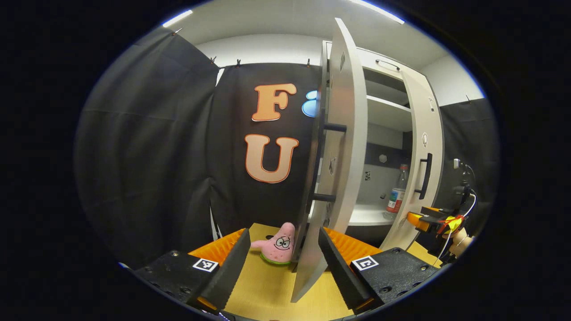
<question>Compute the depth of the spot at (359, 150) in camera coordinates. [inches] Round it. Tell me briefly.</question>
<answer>5 in.</answer>
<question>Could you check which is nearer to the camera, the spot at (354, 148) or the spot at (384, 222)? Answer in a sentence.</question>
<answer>The spot at (354, 148) is in front.</answer>
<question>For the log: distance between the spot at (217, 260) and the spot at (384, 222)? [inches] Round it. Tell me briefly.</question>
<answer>Approximately 19 in.</answer>
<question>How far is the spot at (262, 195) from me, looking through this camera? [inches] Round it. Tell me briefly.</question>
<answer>Somewhere near 31 in.</answer>
